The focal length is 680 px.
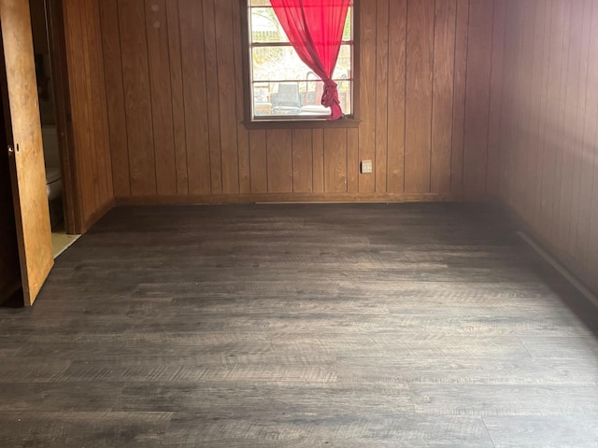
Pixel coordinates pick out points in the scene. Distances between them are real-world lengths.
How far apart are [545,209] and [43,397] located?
3.21m

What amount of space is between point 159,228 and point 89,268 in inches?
37.8

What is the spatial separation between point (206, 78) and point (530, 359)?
364 centimetres

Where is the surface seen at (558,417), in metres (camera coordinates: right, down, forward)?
(0.88, 0.66, 2.33)

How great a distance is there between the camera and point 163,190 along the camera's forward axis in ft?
18.8

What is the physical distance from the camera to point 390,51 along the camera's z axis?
5.45m

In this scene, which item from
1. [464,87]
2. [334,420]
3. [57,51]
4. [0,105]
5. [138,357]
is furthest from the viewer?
[464,87]

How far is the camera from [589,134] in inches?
142

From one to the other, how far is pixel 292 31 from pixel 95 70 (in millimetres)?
1554

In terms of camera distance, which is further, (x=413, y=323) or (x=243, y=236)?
(x=243, y=236)

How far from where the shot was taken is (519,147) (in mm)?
5023

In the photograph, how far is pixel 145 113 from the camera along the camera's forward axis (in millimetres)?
5574

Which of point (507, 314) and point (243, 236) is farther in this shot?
point (243, 236)

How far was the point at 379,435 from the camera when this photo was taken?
2244 millimetres

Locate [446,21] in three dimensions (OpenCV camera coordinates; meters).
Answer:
(1.16, -1.59, 5.39)

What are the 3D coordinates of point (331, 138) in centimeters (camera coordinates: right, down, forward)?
(26, -70, 561)

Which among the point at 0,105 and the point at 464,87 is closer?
the point at 0,105

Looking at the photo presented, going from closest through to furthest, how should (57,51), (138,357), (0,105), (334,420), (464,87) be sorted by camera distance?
(334,420), (138,357), (0,105), (57,51), (464,87)

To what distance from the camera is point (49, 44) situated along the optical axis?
451 centimetres

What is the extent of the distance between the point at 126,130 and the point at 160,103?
36 centimetres

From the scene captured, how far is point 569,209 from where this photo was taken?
3930 mm

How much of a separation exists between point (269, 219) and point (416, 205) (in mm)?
1242

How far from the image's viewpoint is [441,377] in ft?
8.63
